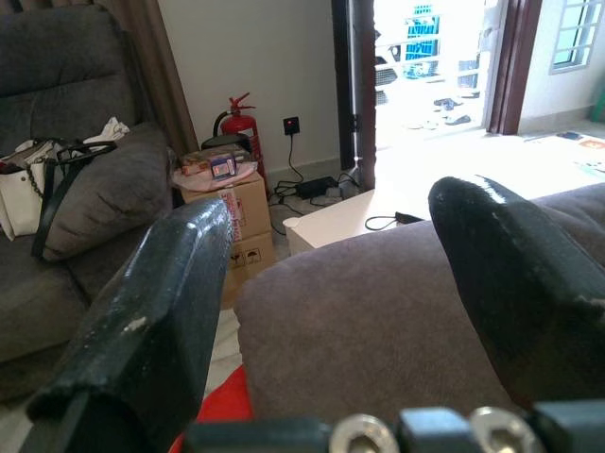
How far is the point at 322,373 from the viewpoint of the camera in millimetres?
362

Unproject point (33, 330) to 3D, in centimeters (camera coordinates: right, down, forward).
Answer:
(-61.2, 24.0, 84.4)

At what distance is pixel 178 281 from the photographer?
62 mm

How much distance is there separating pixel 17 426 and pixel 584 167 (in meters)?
2.272

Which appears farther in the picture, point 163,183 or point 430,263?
point 163,183

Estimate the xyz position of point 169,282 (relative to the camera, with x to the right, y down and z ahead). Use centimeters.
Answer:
(-2.2, 0.9, 6.1)

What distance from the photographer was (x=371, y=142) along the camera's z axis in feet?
3.434

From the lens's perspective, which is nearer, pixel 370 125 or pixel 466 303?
pixel 466 303

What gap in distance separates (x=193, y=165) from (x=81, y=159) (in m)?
0.304

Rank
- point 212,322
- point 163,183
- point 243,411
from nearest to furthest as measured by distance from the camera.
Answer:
point 212,322 → point 243,411 → point 163,183

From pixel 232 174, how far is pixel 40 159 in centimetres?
46.6

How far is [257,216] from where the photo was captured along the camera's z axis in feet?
3.655

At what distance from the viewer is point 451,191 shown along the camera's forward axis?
91mm

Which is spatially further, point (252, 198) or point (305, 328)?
point (252, 198)

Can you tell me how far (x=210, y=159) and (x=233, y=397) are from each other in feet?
2.425

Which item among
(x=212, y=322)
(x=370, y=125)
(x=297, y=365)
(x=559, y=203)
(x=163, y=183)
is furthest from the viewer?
(x=370, y=125)

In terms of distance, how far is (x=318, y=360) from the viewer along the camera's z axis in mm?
369

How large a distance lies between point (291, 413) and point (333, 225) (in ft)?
2.050

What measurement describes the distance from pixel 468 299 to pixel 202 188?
3.313 ft

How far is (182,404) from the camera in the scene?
2.66 inches

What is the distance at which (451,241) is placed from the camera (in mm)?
89

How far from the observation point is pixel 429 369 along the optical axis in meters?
0.366

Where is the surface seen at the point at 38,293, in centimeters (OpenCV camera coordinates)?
(-58.4, 15.0, 82.0)
